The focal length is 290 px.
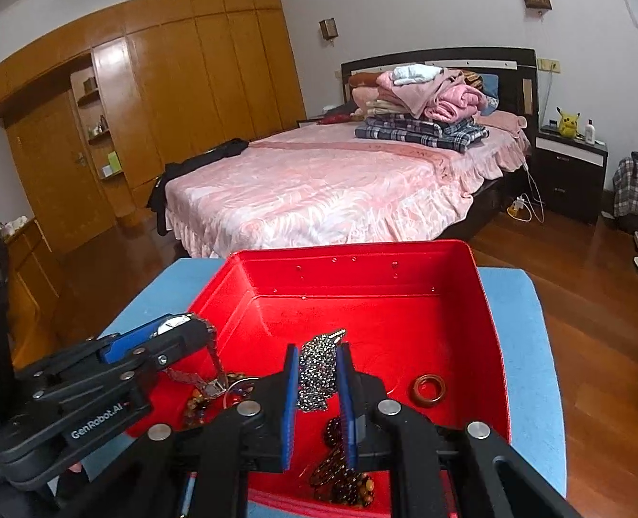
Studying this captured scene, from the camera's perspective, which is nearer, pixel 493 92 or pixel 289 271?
pixel 289 271

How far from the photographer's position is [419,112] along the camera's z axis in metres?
1.06

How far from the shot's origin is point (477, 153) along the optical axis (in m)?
1.12

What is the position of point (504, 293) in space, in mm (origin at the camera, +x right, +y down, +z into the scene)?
(209, 36, 283)

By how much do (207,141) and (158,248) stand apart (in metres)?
1.50

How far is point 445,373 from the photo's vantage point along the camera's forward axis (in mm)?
216

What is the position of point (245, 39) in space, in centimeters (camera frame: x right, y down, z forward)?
(-85.0, -260.1, 265.5)

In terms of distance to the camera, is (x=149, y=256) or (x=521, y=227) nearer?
(x=521, y=227)

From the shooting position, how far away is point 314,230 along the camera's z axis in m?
0.71

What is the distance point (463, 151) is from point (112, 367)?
126.9 cm

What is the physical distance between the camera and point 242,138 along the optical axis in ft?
10.31

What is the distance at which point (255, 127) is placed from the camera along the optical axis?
3191 millimetres

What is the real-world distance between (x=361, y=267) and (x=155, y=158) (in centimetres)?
309.5

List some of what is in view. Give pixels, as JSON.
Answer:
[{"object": "brown ring", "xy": [430, 388]}, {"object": "bunched silver chain", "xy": [315, 372]}]

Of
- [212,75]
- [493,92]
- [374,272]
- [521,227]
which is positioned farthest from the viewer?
[212,75]

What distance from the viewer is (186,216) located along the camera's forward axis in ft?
3.82

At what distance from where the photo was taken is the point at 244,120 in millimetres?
3075

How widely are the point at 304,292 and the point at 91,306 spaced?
6.262 ft
